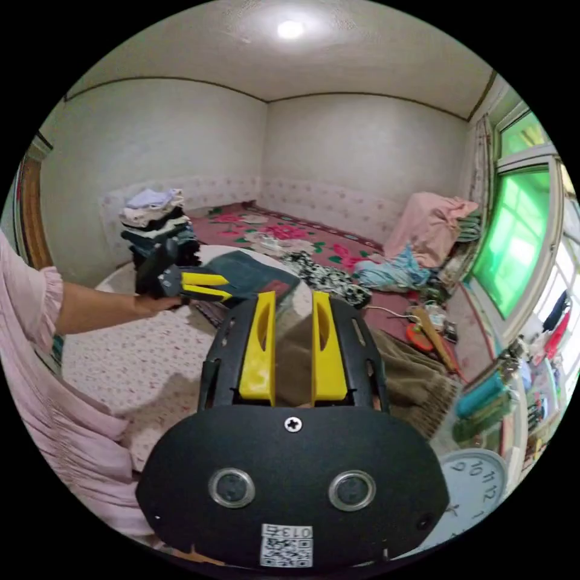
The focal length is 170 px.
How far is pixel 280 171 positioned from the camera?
2442mm

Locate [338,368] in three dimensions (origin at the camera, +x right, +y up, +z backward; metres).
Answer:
(0.021, -0.033, -0.069)

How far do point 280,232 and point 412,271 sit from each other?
4.754ft

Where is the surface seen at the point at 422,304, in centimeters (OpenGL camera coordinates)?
(99.4, -8.0, -106.2)

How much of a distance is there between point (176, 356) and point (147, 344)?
0.169 meters

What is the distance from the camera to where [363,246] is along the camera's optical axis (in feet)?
6.270

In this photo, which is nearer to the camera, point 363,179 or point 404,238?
point 404,238

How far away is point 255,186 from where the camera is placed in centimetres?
273.1

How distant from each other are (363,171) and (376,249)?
1.099 m

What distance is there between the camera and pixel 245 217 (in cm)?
226.9

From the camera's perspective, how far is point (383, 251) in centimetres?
189.6

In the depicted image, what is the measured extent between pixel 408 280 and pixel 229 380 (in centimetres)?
143.7

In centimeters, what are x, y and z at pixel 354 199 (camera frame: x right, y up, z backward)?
(87.9, 132.0, -206.1)

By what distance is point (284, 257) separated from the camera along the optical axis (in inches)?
51.81

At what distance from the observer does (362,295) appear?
3.141 feet

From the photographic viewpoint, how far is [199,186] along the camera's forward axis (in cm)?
194.0

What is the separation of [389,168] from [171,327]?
269.1cm

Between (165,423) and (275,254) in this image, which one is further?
(275,254)

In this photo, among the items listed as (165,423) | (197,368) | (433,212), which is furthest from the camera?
(433,212)

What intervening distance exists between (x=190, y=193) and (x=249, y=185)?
3.701 feet

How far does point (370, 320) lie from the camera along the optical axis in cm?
89.8

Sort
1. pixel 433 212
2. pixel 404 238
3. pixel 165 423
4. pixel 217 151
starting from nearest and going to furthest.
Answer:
1. pixel 165 423
2. pixel 433 212
3. pixel 404 238
4. pixel 217 151

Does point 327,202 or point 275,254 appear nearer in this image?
point 275,254
